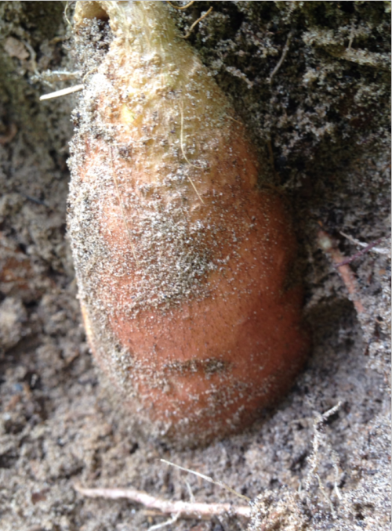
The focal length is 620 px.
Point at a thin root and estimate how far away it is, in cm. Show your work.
Position in the image: (166, 504)
Endpoints: (74, 487), (249, 515)
Size in the image = sqrt((249 - 74)^2 + (515 - 487)^2) = 177 px
Physical size ≈ 4.5 cm
Distance = focal length * physical size / size in the image = 620 * 4.5 / 177 = 15.8 cm
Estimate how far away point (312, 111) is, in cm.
14.2
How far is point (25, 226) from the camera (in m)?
0.188
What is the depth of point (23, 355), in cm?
18.7
